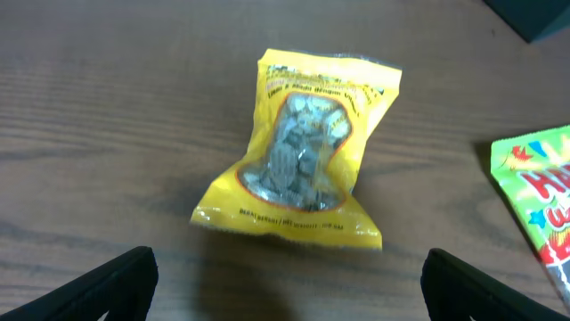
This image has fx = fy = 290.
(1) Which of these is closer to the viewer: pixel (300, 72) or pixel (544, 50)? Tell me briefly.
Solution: That would be pixel (300, 72).
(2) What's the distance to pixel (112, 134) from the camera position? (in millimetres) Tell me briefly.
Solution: The camera is 219 millimeters from pixel (112, 134).
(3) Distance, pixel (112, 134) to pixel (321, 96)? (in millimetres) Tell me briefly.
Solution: Straight line: 160 millimeters.
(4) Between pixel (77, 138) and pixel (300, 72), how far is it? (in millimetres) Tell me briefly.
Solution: That's roughly 175 millimeters.
